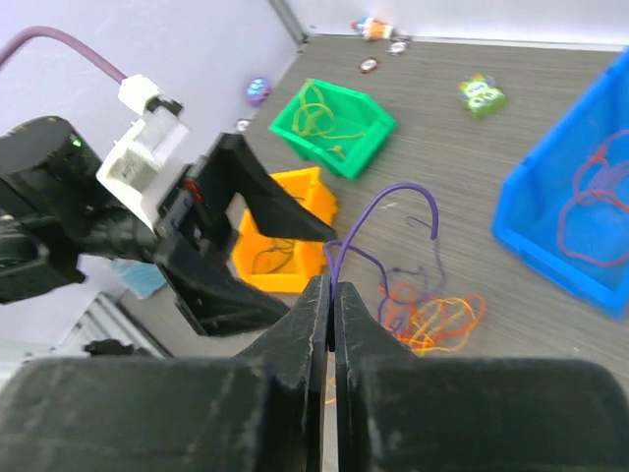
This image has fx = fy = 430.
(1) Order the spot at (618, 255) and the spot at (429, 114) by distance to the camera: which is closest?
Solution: The spot at (618, 255)
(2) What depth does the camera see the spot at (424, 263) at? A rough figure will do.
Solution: Roughly 56 cm
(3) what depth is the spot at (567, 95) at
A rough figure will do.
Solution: Roughly 57 cm
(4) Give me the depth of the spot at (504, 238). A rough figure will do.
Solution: Roughly 46 cm
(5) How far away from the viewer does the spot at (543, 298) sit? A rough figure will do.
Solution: Roughly 47 cm
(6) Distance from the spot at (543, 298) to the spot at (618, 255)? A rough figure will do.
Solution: Roughly 9 cm
